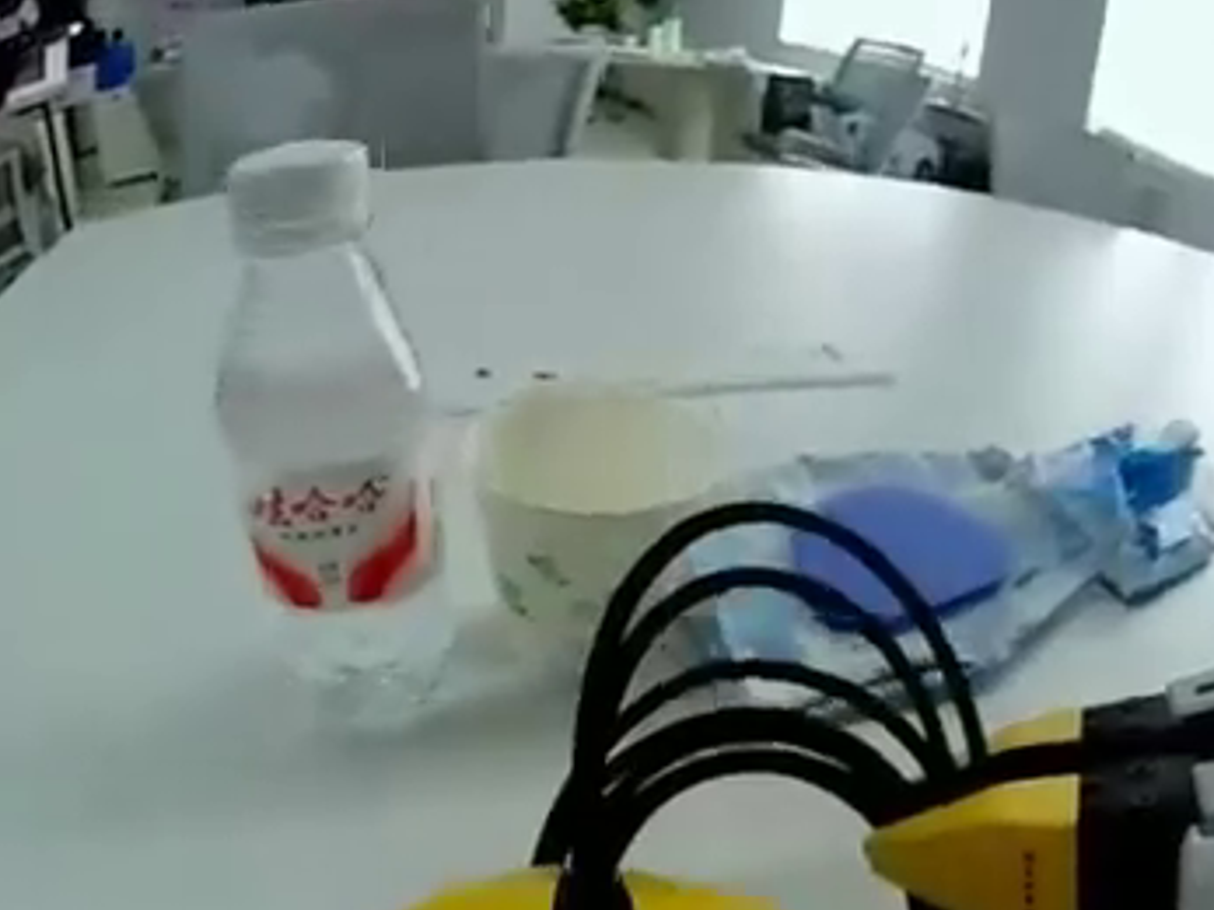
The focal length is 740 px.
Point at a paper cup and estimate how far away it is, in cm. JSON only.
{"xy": [586, 467], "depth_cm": 24.3}
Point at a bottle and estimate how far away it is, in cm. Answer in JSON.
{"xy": [323, 404], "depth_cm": 16.6}
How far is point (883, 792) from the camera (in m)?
0.148
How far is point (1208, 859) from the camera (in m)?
0.078
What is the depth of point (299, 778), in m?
0.222
